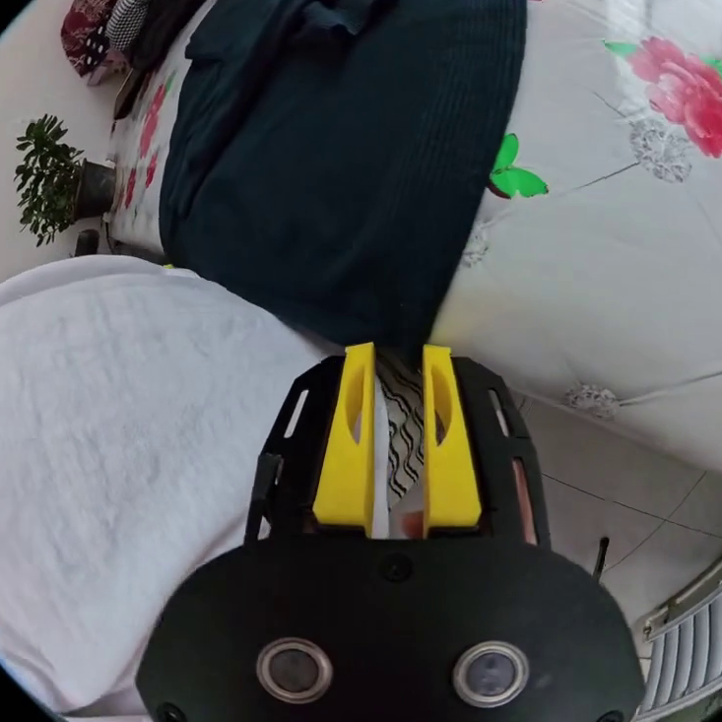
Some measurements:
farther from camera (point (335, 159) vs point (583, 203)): point (335, 159)
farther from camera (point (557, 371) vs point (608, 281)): point (557, 371)
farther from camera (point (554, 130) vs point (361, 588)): point (554, 130)
